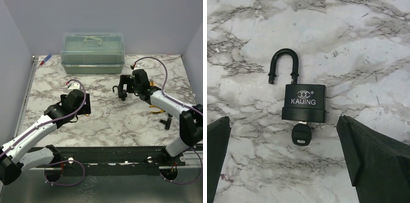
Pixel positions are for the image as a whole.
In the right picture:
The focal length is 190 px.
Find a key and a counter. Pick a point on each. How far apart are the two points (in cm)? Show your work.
Key: at (301, 134), depth ≈ 24.3 cm
Counter: at (387, 51), depth ≈ 24.4 cm
Offset across the image ≈ 15.5 cm
Depth offset = 24.4 − 24.3 = 0.1 cm
Distance = √(offset across the image² + depth offset²) = √(15.5² + 0.1²) = 15.5 cm
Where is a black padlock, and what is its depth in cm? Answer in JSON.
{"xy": [304, 102], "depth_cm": 23.7}
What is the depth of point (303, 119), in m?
0.232
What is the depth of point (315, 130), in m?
0.258
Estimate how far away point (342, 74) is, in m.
0.255
